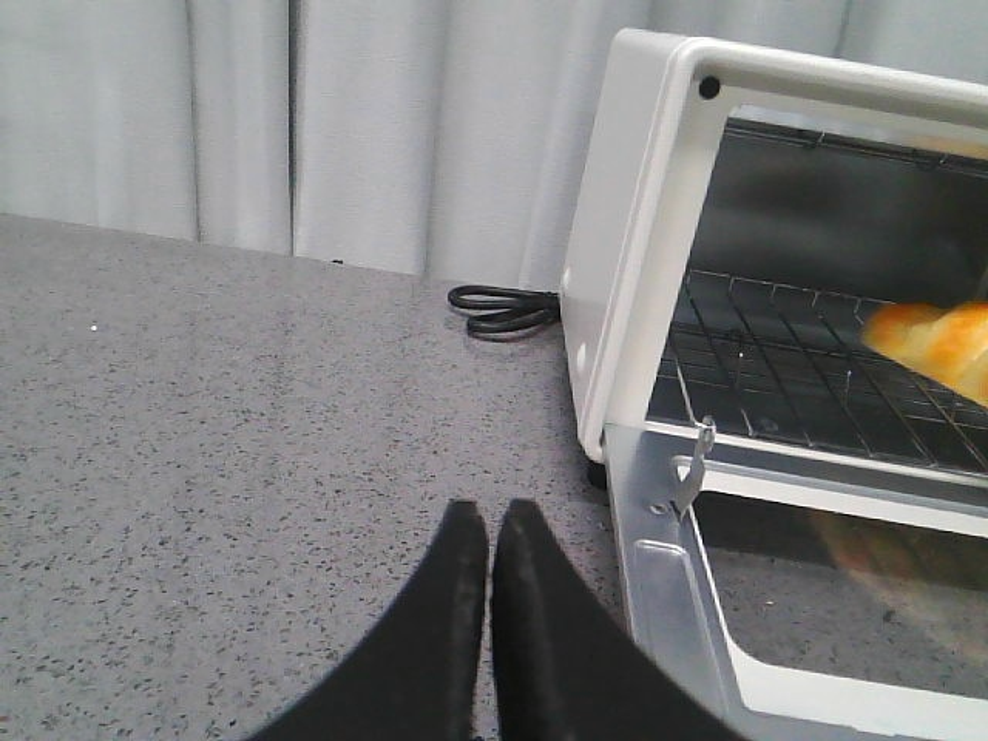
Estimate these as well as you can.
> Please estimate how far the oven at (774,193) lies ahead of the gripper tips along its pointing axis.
15.5 in
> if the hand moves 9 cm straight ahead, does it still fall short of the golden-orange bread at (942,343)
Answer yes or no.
yes
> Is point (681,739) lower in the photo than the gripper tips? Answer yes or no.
yes
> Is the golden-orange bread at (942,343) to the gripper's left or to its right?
right
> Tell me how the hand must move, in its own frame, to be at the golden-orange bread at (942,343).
right 7.9 in, then down 1.9 in, then forward 8.5 in
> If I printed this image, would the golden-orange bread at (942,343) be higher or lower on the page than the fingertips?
higher
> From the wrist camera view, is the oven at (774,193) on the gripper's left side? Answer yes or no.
no
